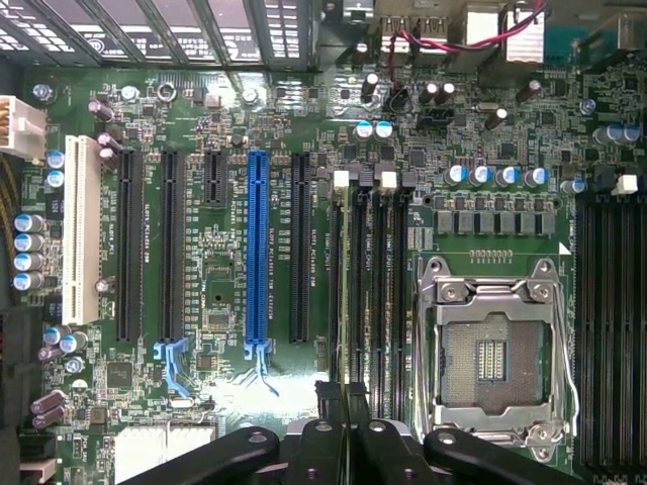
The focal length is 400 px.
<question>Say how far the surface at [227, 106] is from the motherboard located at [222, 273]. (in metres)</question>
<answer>approx. 0.082 m</answer>
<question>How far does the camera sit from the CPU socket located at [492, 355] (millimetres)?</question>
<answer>approx. 196 mm</answer>
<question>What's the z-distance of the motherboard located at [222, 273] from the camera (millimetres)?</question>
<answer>approx. 194 mm</answer>
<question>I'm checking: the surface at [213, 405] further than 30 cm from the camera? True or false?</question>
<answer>false</answer>
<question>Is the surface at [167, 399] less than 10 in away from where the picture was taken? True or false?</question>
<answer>true</answer>
